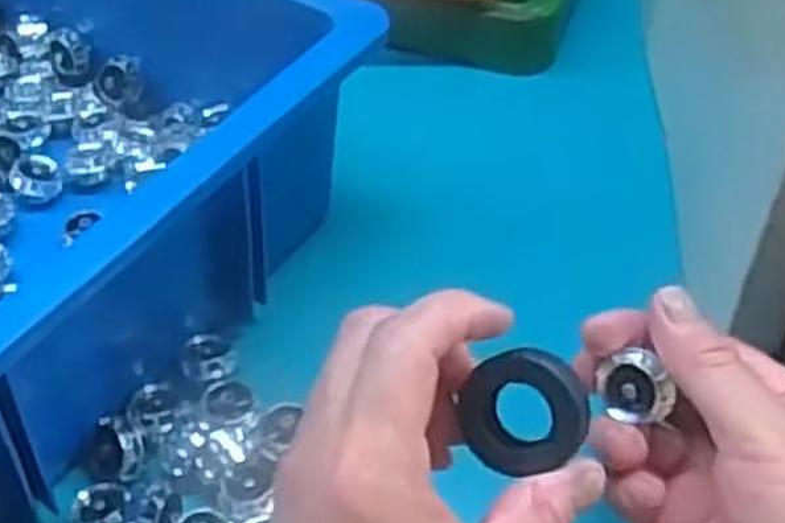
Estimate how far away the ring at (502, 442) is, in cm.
31.9
